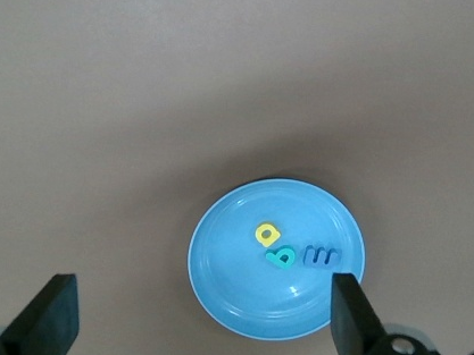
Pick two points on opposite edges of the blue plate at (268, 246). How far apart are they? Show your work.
True size ~ 19.5 cm
Edge pixels: (224, 326), (324, 191)
Size in the image = sqrt((324 - 224)**2 + (326 - 191)**2) = 168 px
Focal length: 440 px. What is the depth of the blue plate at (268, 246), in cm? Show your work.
Depth = focal length * true size / size in the image = 440 * 19.5 / 168 = 51.1 cm
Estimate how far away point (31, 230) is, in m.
0.50
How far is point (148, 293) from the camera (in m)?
0.52
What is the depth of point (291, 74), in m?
0.47
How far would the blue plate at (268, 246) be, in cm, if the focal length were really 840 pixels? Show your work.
Depth = focal length * true size / size in the image = 840 * 19.5 / 168 = 97.5 cm
